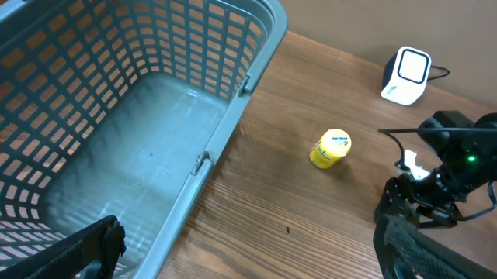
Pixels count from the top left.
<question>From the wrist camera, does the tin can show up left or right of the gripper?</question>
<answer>right</answer>
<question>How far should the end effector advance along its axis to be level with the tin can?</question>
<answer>roughly 355 mm</answer>
